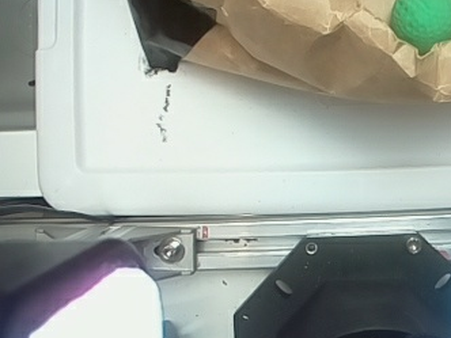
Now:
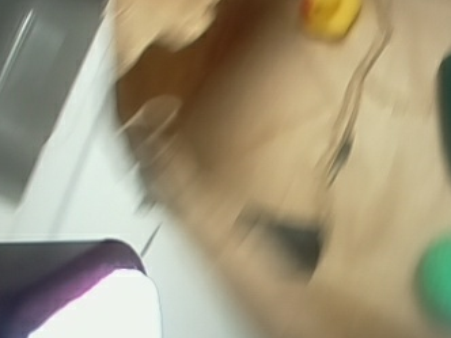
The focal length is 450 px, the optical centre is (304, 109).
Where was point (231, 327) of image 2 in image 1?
[260, 132]
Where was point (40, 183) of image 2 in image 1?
[46, 88]
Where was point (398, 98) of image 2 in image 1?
out of view
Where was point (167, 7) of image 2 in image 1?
out of view
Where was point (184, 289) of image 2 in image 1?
[211, 120]
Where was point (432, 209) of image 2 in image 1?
out of view
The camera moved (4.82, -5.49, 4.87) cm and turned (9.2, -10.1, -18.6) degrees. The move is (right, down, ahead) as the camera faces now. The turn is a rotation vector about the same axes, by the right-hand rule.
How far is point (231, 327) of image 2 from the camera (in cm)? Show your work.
In image 1: (260, 132)
Lens distortion: small
Corrected for the turn = (260, 132) rotated by (-9.2, 10.1, 18.6) degrees = (321, 202)
Shift in y = 202 - 327 = -125 px
Pixels from centre = 202 - 109 = 93 px
Depth = (focal length × move down - pixels from centre × move ahead) / shift = (450 × (-5.49) - 93 × 4.87) / (-125) = (-2470.5 - 452.91) / (-125) = -2923.41 / (-125) = 23.4 cm
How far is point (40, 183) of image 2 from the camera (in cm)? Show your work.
In image 1: (46, 88)
Lens distortion: too large to triangulate
Estimated depth ≈ 26.1 cm
